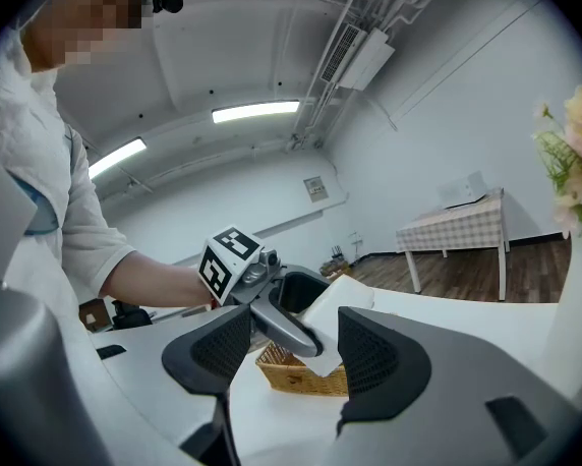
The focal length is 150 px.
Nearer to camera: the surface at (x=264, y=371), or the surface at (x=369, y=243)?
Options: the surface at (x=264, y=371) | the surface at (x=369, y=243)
the surface at (x=264, y=371)

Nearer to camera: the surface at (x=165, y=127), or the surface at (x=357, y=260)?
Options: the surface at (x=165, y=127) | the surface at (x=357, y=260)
the surface at (x=165, y=127)

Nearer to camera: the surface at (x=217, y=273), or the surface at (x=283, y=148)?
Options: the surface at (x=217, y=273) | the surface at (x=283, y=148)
the surface at (x=217, y=273)

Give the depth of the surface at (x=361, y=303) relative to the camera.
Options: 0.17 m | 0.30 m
0.17 m

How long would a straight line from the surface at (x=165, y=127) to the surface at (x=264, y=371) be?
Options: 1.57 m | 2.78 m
2.78 m

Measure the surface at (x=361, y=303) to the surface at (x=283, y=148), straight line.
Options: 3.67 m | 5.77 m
3.67 m

